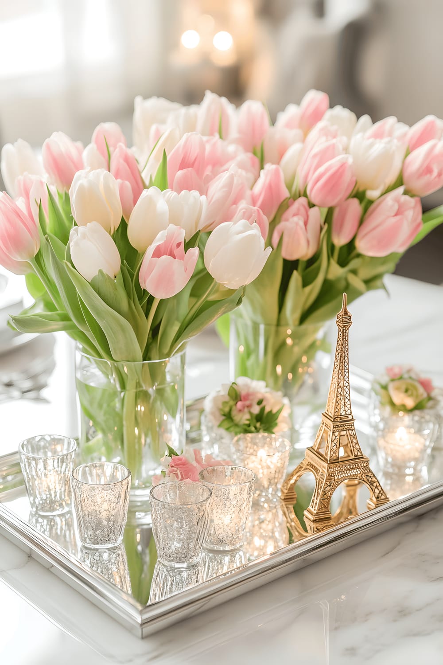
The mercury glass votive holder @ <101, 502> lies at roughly 92.4 centimetres from the camera.
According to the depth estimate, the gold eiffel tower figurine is 99.0 centimetres from the camera.
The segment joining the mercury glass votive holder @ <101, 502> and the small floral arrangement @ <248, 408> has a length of 18.3 centimetres.
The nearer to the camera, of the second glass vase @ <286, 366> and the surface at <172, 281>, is the surface at <172, 281>.
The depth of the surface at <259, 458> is 101.0 centimetres.
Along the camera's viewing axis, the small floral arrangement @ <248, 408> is 105.4 centimetres out.
